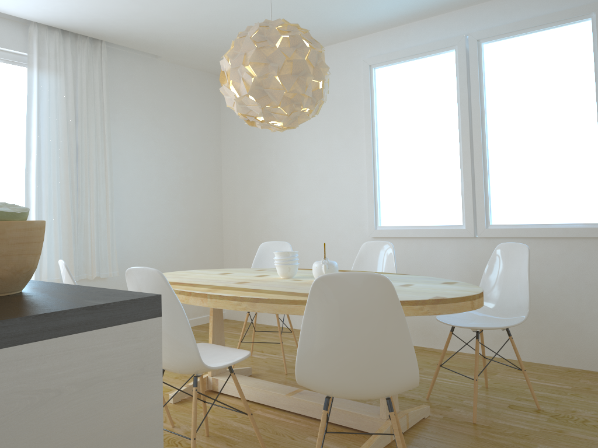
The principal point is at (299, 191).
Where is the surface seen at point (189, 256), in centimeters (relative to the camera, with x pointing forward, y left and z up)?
(533, 113, -67)

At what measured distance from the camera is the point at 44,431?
766mm

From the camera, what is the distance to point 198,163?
5.49 metres

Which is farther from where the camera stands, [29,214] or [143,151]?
[143,151]

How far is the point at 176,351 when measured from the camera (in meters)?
2.10

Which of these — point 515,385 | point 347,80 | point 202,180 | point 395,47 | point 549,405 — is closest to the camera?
point 549,405

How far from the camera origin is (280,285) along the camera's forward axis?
108 inches

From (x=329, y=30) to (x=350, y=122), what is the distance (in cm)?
83

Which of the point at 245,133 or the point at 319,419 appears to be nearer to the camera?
the point at 319,419

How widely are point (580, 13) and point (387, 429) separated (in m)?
2.99

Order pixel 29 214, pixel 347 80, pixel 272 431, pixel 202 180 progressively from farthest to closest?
1. pixel 202 180
2. pixel 347 80
3. pixel 29 214
4. pixel 272 431

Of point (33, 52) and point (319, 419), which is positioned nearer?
point (319, 419)

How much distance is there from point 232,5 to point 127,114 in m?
1.60

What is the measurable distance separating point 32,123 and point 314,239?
2614 mm

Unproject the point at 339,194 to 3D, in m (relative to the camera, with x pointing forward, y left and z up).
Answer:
(4.77, -0.37, -0.03)

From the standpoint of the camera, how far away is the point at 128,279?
2.19 m

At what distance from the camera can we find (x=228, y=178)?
18.7 ft

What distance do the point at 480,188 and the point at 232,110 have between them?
2.88 m

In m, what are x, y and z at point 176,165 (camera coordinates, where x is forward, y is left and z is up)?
(5.26, 1.25, 0.26)

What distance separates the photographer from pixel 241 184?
5559 mm

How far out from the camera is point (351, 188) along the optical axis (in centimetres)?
469

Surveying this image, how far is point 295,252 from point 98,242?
221cm

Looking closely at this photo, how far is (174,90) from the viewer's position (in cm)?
530
